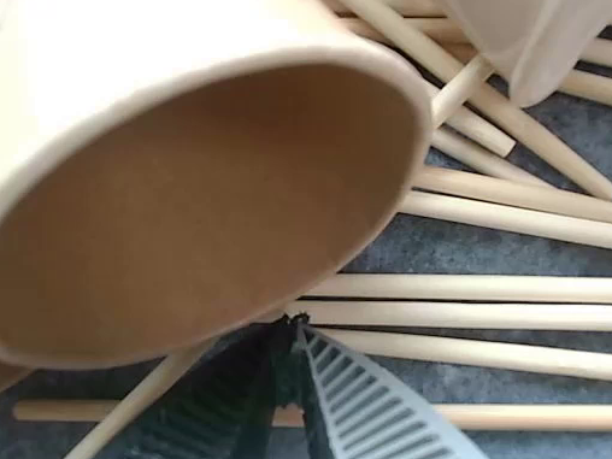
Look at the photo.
Estimate the distance from the camera to the surface at (231, 239).
[1] 21.3 in
[2] 10.6 in
[3] 2.6 in
[4] 5.3 in
[4] 5.3 in
The surface at (566, 434) to the surface at (207, 317), how far?
[1] 5.3 in
[2] 1.5 in
[3] 2.3 in
[4] 3.5 in
[4] 3.5 in
Find the distance between the surface at (311, 209) and the camera.
[1] 2.5 in
[2] 5.2 in
[2] 5.2 in
Find the distance between the surface at (176, 364) and the surface at (311, 209).
[1] 1.0 in
[2] 2.1 in
[2] 2.1 in
How far is the surface at (566, 434) from me, looking through this camera?
[1] 9.0 in
[2] 5.0 in
[2] 5.0 in
